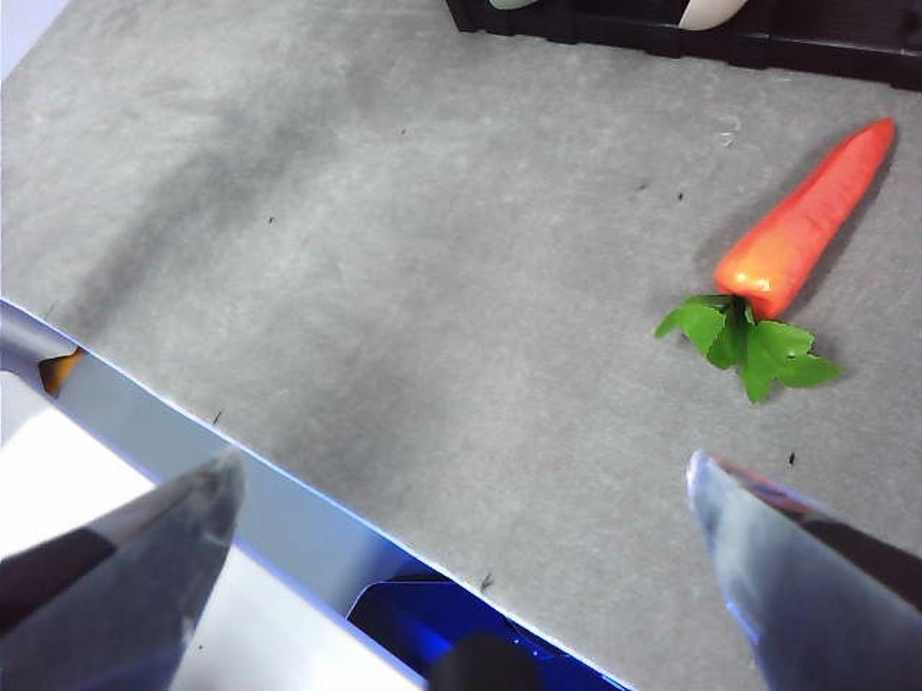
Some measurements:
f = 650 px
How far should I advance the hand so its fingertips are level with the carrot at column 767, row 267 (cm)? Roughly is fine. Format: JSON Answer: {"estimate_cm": 20}
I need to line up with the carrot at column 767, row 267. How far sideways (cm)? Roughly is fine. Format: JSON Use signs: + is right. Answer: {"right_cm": 15}
